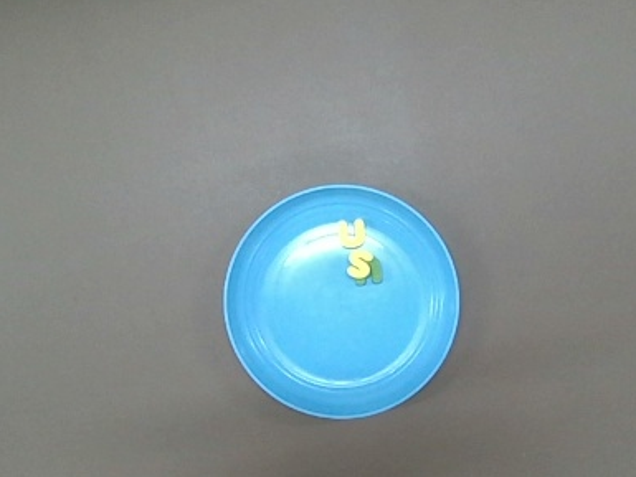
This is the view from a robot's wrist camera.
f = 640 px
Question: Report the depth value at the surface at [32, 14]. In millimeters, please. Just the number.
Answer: 575

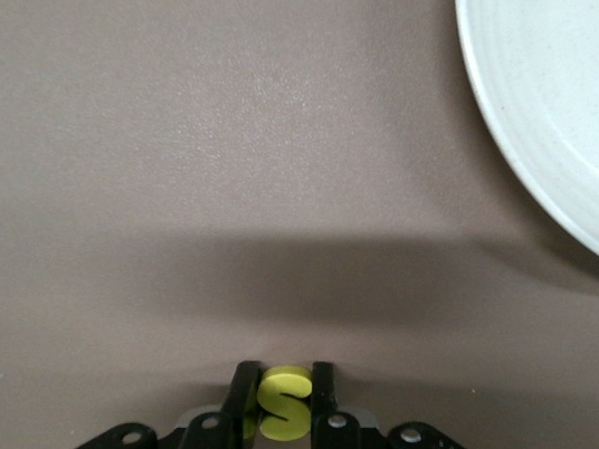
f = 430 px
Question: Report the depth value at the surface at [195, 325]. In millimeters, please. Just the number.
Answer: 157

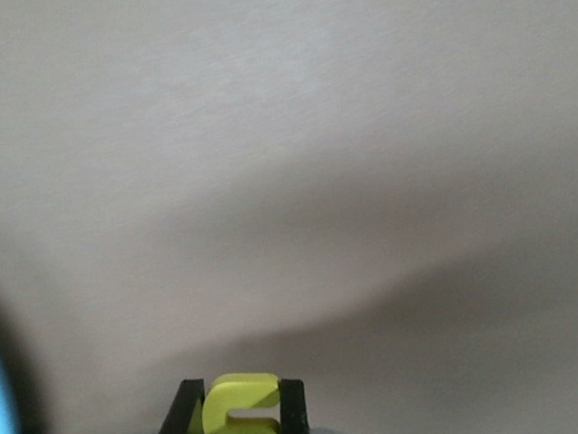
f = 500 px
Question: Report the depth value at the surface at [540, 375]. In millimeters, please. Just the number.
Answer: 208

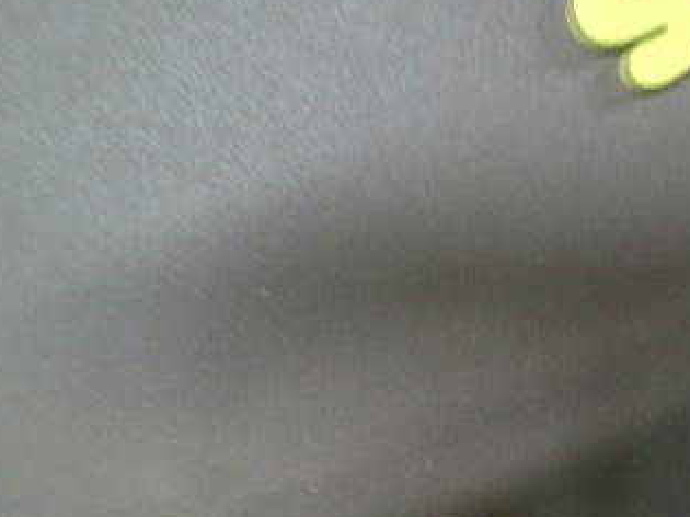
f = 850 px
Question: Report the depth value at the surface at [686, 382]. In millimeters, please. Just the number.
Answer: 150

